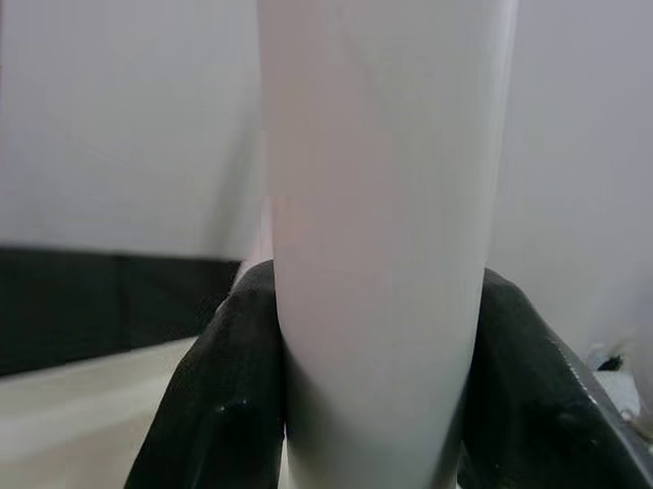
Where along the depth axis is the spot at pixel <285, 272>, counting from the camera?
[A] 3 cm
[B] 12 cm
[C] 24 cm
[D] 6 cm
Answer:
D
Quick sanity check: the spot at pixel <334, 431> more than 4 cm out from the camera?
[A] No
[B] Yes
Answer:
B
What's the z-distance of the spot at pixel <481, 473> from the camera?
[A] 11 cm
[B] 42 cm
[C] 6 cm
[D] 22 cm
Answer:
C
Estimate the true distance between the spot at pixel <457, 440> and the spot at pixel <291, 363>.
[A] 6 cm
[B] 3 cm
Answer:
B
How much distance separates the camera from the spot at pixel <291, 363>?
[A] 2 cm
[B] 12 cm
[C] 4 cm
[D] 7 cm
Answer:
D
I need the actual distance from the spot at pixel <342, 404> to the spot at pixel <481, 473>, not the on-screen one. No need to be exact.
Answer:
2 cm
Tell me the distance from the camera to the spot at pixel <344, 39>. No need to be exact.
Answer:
5 cm
